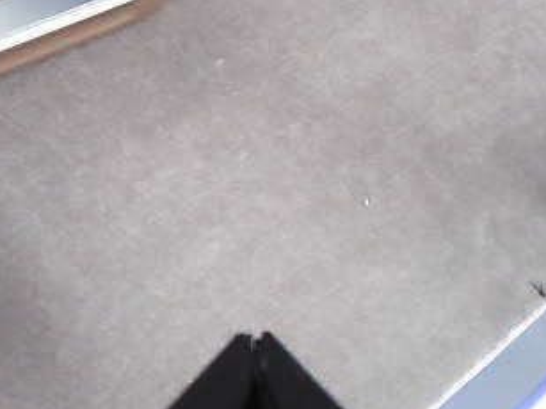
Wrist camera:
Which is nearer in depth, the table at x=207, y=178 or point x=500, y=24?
table at x=207, y=178
